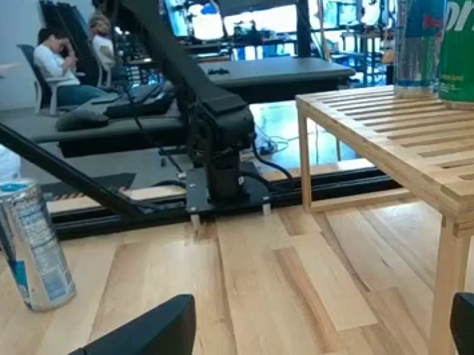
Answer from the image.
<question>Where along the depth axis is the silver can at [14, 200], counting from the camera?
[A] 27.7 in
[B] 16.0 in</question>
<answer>B</answer>
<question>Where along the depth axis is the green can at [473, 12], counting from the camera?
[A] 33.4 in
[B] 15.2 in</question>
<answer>B</answer>
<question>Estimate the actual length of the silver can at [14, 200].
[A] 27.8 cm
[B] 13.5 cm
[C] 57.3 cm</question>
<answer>B</answer>
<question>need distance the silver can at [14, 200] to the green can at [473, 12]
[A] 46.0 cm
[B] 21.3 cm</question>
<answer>A</answer>
